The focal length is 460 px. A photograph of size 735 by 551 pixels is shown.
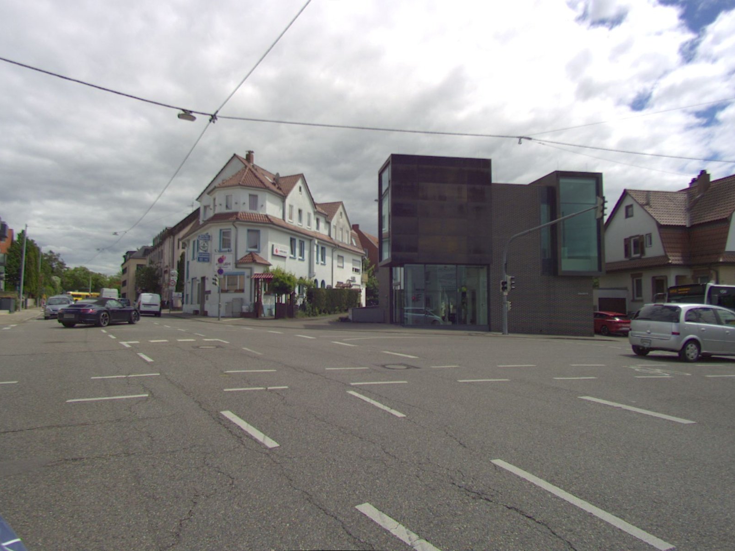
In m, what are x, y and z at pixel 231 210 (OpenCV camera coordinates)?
(-10.85, -5.09, 35.90)

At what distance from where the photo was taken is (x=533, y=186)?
28.7 metres

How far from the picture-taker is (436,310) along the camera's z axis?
4908 centimetres

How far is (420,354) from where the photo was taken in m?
12.1

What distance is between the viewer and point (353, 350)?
12529 mm

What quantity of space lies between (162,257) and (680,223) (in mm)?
62400

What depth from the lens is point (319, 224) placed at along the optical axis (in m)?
46.5

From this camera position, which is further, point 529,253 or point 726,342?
point 529,253

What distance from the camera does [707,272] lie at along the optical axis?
3100 centimetres

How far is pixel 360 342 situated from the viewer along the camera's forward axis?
1512 cm

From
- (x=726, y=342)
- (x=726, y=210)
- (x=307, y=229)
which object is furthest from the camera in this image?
(x=307, y=229)

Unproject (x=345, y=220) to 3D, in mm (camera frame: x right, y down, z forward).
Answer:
(-2650, -6163, 52441)

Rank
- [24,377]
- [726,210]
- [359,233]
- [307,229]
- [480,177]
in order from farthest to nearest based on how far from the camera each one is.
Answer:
[359,233]
[307,229]
[726,210]
[480,177]
[24,377]

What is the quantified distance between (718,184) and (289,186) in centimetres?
3239

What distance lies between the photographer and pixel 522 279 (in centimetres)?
2799

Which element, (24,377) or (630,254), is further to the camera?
(630,254)

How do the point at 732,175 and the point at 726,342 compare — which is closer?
the point at 726,342

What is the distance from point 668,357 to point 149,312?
107 feet

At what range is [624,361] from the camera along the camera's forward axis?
12.3 metres

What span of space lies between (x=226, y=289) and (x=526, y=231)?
72.4ft

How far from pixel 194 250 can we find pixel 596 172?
33.1m

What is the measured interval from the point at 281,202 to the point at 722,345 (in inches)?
1265

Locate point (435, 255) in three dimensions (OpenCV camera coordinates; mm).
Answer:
(3851, -1101, 26593)
